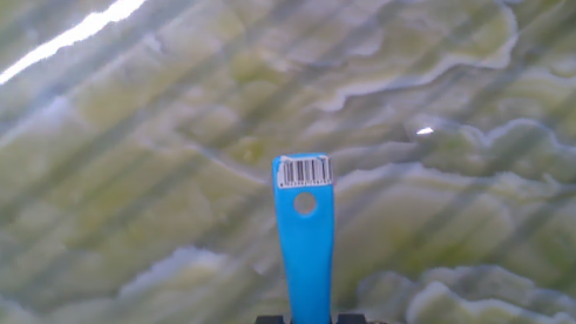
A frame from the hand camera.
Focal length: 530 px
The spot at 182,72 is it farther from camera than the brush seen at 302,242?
Yes.
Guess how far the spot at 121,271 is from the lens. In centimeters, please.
29.7
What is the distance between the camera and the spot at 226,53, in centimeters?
31.7
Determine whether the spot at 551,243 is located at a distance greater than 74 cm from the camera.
No.
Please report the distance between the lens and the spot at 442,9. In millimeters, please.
333
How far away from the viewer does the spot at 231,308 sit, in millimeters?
299
